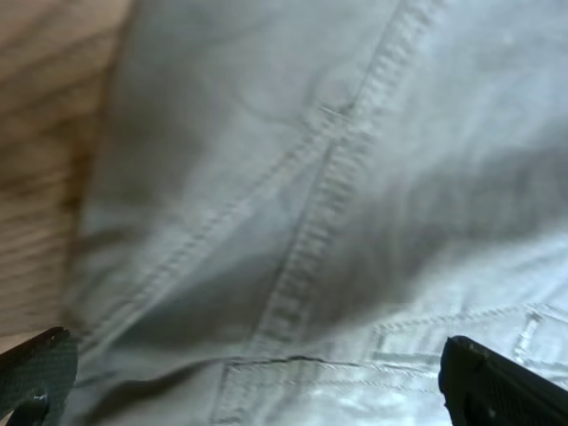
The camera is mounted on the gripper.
Seen from the camera, which is farther off, point column 49, row 75 or point column 174, row 337? Answer: point column 174, row 337
Seen from the camera, which is farther off, point column 312, row 180 or point column 69, row 173? Answer: point column 312, row 180
Distance from point column 312, row 180 to point column 187, row 98? Give it in mm. Leave out the unit. Answer: 51
What is the distance between point column 174, row 337 and point column 49, row 75, measured point to point? Give it in mm. Leave out the unit. Answer: 97
the depth at point column 8, row 141? Give it in mm. Leave out the unit. Answer: 109
How far does point column 88, row 268 lie from the point of view of this shot? Give it in mm. Leave out the unit. Answer: 127
